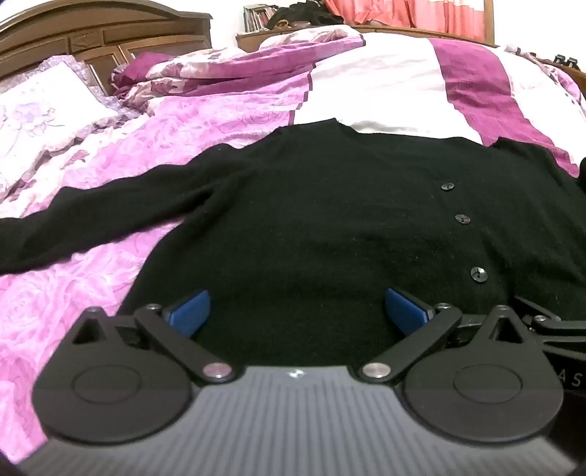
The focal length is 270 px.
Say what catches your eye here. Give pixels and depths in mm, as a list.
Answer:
- bed (385,81): 517 mm
- black cardigan (330,205): 223 mm

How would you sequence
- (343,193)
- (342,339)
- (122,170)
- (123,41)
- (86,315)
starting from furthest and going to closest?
1. (123,41)
2. (122,170)
3. (343,193)
4. (342,339)
5. (86,315)

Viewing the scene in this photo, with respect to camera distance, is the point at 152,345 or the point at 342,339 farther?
the point at 342,339

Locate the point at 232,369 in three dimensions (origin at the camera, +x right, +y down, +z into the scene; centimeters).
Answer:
(-1.7, 3.6, 6.3)

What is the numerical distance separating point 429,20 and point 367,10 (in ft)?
2.009

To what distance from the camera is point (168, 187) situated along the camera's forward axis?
0.272 metres

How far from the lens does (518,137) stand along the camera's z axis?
0.340 meters

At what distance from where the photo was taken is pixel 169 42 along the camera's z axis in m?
1.204

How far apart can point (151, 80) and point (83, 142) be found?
383mm

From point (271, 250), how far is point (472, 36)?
2923mm

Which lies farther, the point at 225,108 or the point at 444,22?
the point at 444,22

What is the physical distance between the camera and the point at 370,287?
0.507 ft

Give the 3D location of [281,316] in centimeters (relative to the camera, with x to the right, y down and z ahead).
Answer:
(-1.0, 4.7, 14.2)

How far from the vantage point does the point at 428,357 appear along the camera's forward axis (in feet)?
0.207

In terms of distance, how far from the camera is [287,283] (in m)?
0.160

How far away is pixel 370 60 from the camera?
533 millimetres

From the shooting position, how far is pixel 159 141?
0.430m

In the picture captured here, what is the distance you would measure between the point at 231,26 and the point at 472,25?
230.8 cm
